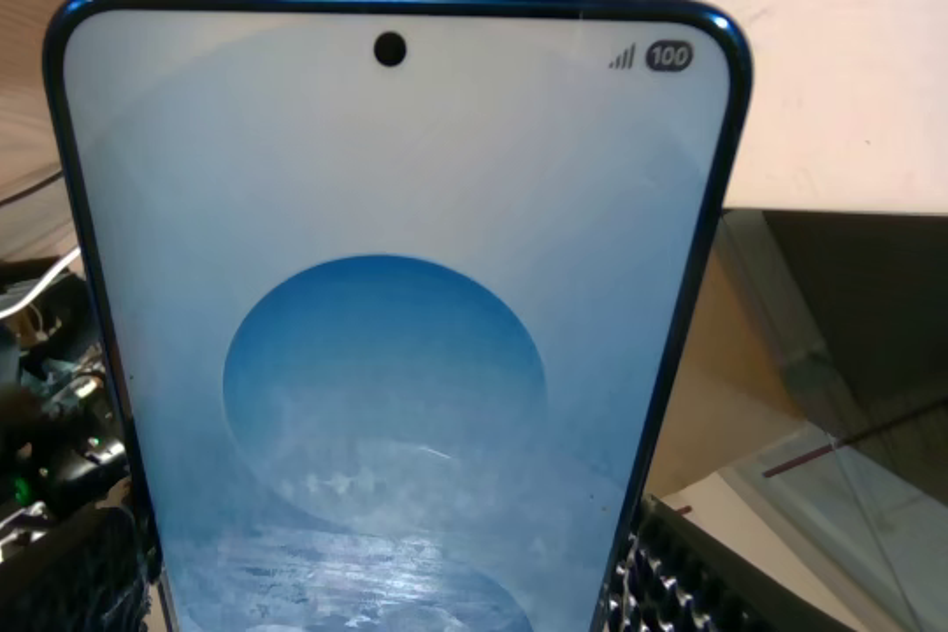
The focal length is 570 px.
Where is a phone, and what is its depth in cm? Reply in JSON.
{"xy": [395, 185], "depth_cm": 6.8}
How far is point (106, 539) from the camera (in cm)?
8.4
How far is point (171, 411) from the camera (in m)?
0.08
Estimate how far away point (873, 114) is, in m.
0.45
